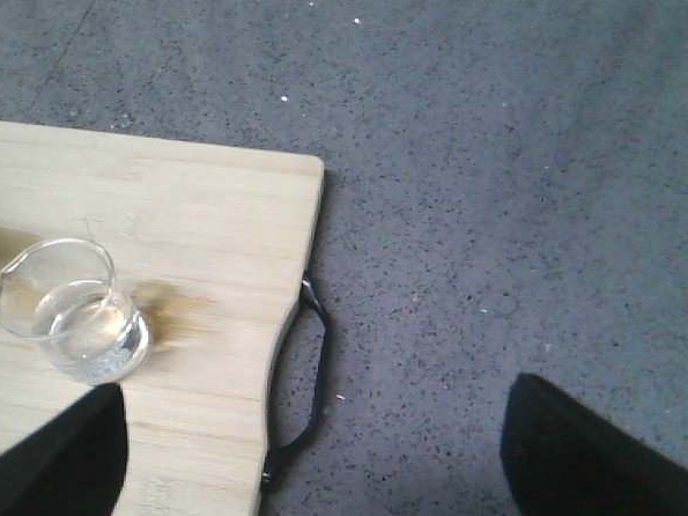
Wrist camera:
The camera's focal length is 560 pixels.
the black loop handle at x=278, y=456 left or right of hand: left
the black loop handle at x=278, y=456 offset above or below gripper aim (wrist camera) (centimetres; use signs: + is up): -10.2
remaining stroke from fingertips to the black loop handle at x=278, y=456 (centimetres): 11.5
